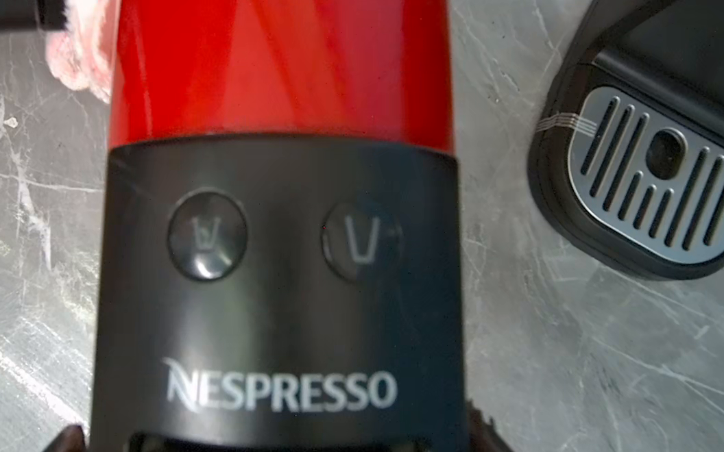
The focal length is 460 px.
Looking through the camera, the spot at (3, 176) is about 0.237 m away.
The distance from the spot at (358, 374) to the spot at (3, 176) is 0.268 m.
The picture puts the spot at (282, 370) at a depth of 0.073 m.
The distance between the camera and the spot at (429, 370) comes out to 0.083 m.
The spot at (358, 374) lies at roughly 0.076 m from the camera.
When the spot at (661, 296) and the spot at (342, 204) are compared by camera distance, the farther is the spot at (661, 296).
